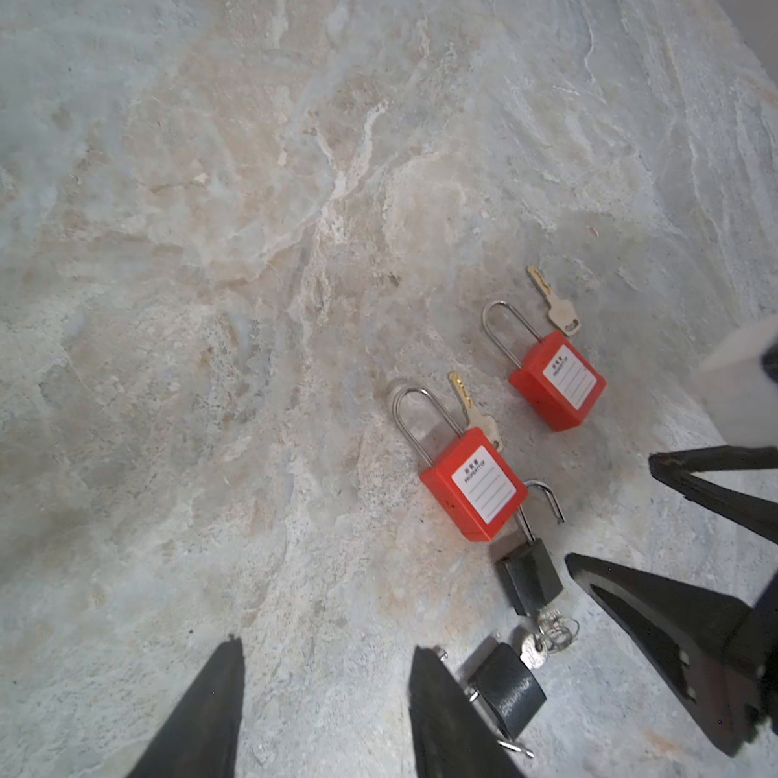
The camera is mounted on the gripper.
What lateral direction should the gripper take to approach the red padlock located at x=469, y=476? Right.
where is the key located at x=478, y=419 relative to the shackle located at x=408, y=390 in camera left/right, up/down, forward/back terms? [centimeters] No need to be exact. 4 cm right / 2 cm down / 1 cm forward.
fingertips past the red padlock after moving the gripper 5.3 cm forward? No.
